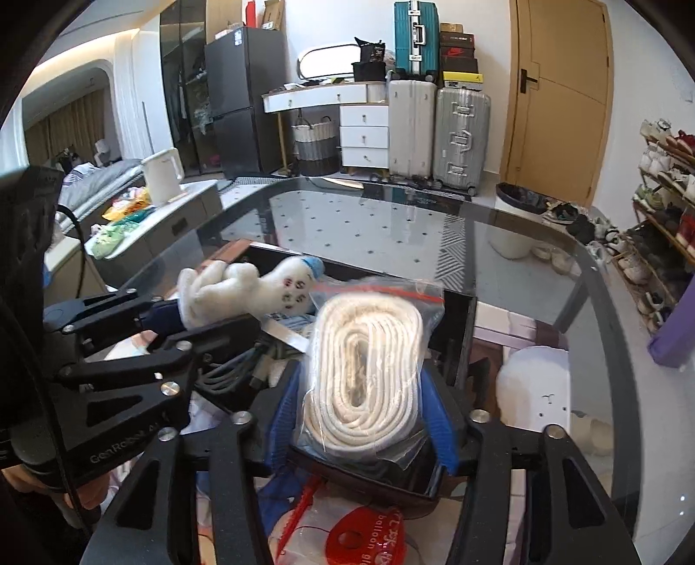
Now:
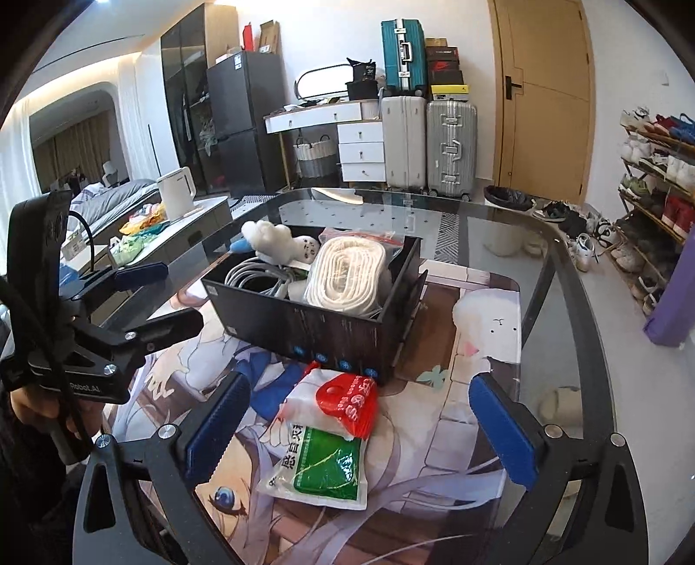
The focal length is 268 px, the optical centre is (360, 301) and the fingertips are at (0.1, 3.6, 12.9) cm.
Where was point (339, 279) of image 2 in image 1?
[355, 379]
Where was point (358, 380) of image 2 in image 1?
[381, 525]
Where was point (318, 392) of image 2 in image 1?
[327, 544]
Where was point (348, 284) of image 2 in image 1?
[370, 388]
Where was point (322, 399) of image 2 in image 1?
[335, 558]
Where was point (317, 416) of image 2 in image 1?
out of view
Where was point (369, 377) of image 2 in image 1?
[395, 519]
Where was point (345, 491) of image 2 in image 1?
out of view
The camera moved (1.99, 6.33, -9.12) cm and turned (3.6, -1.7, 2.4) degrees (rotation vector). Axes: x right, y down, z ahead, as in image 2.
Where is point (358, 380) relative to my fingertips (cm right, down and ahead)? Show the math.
In image 1: (381, 525)
Lens distortion: too large to triangulate
Depth by eye ~ 18.4 cm
Right of the camera ~ -0.2 cm
Down from the camera ~ 5.6 cm
From the fingertips = (right, down, depth) - fingertips = (-0.2, 5.6, 18.4) - (0.1, 3.6, 12.9) = (-0.3, 2.0, 5.5) cm
Is that point where the fingertips would close? no
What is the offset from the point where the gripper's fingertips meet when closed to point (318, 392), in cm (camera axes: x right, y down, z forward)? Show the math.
In image 1: (327, 544)
Lens distortion: too large to triangulate
Depth by eye ~ 17.3 cm
Right of the camera ~ -2.9 cm
Down from the camera ~ 6.2 cm
From the fingertips = (right, down, depth) - fingertips = (-2.9, 6.2, 17.3) - (0.1, 3.6, 12.9) = (-3.0, 2.6, 4.4) cm
Is that point where the fingertips would close? no
